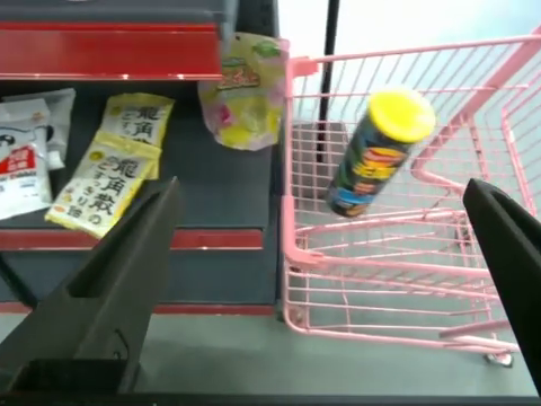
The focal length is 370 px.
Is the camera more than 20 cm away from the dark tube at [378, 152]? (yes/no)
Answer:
yes
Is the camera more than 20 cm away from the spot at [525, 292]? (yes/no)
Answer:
no
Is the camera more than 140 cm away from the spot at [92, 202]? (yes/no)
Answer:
no
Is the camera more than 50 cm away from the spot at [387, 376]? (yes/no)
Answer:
yes
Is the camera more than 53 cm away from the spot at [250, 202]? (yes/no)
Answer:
yes
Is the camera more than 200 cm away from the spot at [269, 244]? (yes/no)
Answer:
no
